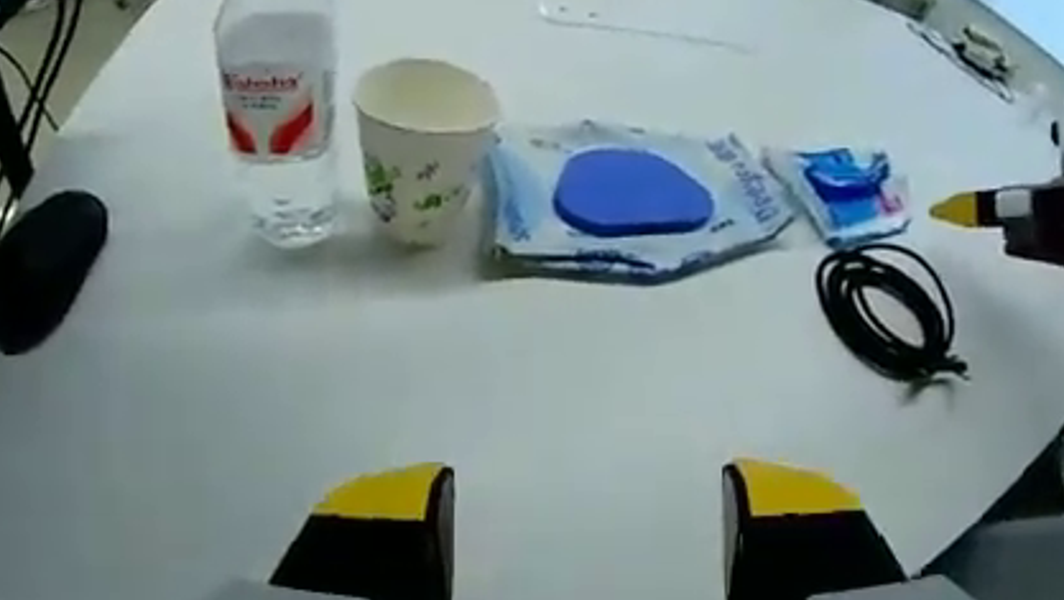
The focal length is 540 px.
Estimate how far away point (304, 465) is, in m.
0.18
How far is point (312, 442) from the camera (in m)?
0.19
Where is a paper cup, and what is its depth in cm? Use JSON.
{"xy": [427, 149], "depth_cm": 22.5}
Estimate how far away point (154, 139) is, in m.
0.28
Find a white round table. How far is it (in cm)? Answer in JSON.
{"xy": [600, 417], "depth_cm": 23.3}
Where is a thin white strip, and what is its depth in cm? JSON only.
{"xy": [639, 24], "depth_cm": 59.8}
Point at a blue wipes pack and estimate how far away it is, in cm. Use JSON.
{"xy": [634, 192], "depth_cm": 33.5}
